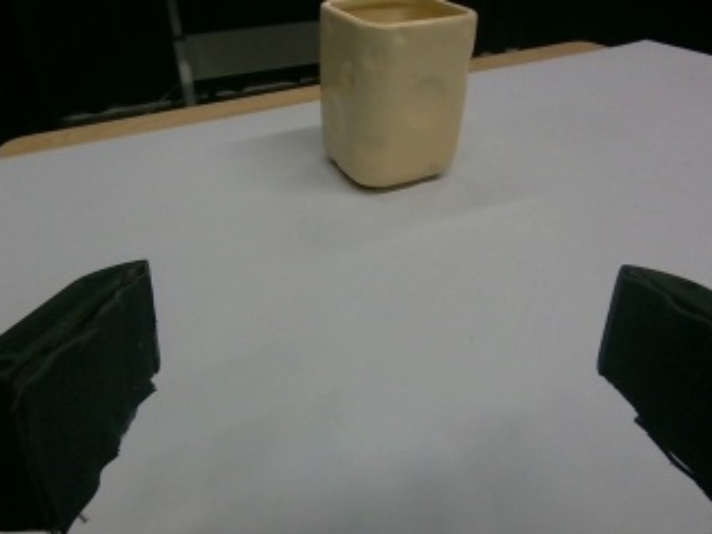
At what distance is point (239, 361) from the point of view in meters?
0.22

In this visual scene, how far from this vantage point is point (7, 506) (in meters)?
0.06

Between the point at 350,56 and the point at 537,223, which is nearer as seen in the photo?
the point at 350,56

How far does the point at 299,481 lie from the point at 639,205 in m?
0.30

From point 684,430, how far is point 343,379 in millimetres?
154

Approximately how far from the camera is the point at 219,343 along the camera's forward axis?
23.2 cm

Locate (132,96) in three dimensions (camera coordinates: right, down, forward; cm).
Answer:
(-95.1, -72.2, 200.0)

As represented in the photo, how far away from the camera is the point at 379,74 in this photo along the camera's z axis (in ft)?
0.95

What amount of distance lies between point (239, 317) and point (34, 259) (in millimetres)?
139

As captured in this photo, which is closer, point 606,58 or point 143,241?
point 143,241

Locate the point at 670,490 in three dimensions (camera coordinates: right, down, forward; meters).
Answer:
(0.117, 0.084, 0.185)

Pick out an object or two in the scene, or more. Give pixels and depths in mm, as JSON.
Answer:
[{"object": "cup", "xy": [399, 90], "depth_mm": 299}]

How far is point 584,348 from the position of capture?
0.24 meters

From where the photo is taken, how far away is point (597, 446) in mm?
197

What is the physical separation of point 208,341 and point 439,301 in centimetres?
12.1

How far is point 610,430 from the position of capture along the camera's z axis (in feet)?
0.67

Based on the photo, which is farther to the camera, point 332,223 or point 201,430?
point 332,223

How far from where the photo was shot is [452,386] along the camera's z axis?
0.713 feet
